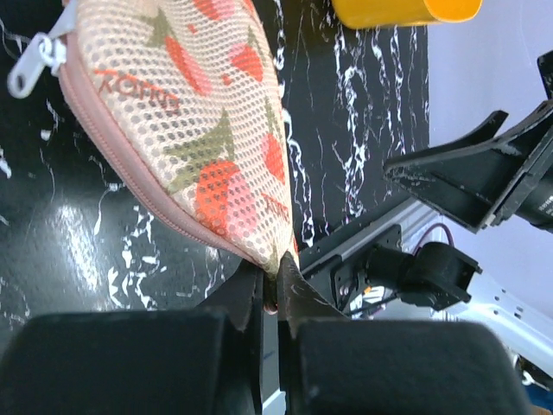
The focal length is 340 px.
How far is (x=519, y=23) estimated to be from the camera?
0.544 m

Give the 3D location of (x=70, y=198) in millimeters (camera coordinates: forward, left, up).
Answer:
(248, 154, 9)

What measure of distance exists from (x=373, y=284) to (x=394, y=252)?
0.202 ft

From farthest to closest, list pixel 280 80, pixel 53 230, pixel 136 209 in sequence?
pixel 280 80, pixel 136 209, pixel 53 230

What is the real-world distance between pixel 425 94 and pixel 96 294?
62.4cm

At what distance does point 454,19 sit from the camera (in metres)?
0.399

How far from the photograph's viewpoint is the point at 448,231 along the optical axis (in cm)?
77.0

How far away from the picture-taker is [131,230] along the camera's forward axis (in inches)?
11.12

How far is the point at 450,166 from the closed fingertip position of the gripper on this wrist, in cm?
17.3

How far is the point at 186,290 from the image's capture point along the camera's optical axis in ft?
1.074

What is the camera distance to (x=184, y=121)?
11.1cm

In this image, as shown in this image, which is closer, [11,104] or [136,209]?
[11,104]

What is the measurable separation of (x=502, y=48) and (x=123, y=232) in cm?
65.9

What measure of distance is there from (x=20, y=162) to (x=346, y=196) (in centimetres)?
38.3

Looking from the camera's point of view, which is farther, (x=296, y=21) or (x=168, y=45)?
(x=296, y=21)

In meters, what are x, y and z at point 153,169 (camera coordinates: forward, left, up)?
(0.099, 0.037, 0.012)

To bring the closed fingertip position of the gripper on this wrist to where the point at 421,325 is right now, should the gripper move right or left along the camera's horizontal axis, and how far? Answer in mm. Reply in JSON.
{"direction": "right", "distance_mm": 16}

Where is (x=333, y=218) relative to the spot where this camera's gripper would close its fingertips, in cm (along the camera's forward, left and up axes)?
(32.9, -8.1, 0.9)

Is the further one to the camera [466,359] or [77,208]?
[77,208]

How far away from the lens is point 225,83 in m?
0.136

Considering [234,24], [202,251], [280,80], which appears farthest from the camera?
[280,80]

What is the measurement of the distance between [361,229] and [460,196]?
0.290 m

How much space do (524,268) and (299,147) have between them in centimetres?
60.4

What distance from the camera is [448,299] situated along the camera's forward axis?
43.5cm

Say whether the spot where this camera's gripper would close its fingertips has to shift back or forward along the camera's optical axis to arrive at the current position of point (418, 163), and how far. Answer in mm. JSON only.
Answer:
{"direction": "forward", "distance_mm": 108}

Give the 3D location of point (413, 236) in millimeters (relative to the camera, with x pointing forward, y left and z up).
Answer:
(667, -269, -51)

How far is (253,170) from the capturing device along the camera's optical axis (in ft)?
0.420
